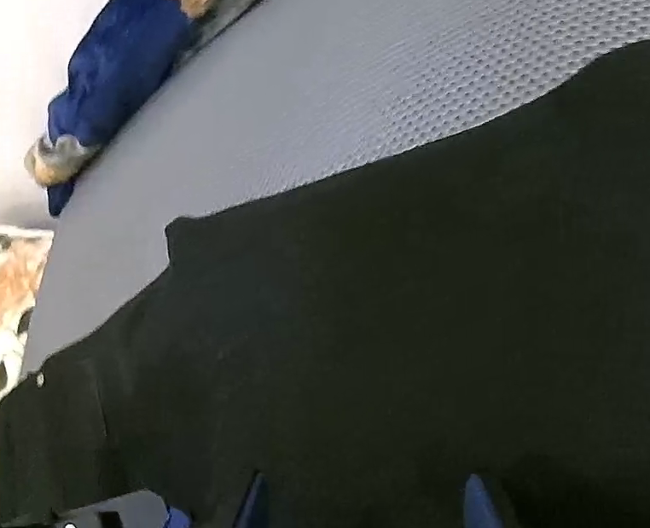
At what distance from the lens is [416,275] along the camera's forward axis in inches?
6.86

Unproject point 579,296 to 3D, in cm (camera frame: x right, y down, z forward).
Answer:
(6.9, 0.7, 13.2)

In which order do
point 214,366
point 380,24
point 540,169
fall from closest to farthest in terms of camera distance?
point 540,169
point 214,366
point 380,24

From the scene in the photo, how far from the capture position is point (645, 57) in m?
0.14

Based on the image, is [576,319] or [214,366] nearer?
[576,319]

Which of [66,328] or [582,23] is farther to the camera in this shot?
[66,328]

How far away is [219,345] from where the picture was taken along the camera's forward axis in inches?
9.21

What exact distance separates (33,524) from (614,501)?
0.19 m

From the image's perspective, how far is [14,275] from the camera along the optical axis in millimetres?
708

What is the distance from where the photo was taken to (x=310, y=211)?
225 millimetres

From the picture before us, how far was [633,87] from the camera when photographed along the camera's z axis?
14.3 cm

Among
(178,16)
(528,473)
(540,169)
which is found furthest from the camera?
(178,16)

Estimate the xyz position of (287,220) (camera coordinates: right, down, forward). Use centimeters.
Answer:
(-1.7, -1.9, 23.3)

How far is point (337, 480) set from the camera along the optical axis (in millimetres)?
164

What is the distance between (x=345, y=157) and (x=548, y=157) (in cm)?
11.1

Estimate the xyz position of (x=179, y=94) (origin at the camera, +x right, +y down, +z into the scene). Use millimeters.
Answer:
(-140, -166, 478)

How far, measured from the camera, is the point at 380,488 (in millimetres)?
152

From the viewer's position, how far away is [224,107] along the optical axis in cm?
38.1

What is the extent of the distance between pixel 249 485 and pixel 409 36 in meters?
0.23

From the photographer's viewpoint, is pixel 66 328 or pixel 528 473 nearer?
pixel 528 473

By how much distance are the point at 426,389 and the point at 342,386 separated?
0.03 metres

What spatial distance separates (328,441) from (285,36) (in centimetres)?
29.7

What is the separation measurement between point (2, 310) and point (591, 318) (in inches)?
30.22
